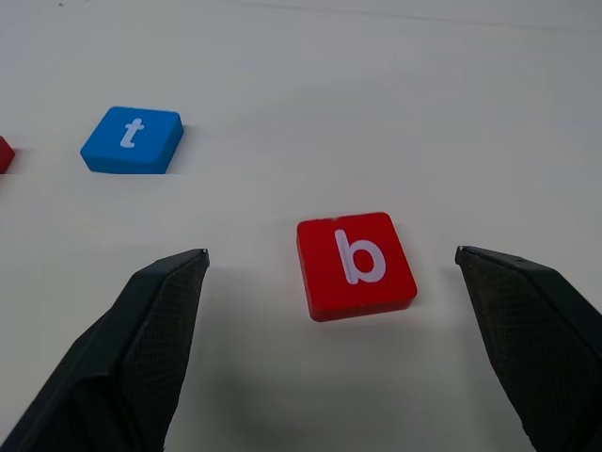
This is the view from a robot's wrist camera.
In this photo, does the surface at [352, 257] lie less than 5.7 centimetres from the point the shot was taken from? (Y/N)

N

What distance separates the surface at [535, 346] from the camera? No need to be exact.

About 7 centimetres from the camera.

Going by depth from the camera, is the surface at [419, 411] the nearer one relative to the surface at [106, 145]? (Y/N)

Y

What distance separates the surface at [370, 218] from the surface at [419, 411]? No need to be exact.

Somewhere around 6 centimetres.

How much distance lies between the surface at [194, 118] and the surface at [352, 257], point to point? No need to be exact.

10 centimetres or so.

Compute the depth of the surface at [194, 118] in camera coordinates. No need to be exact.

I'd estimate 17 centimetres.

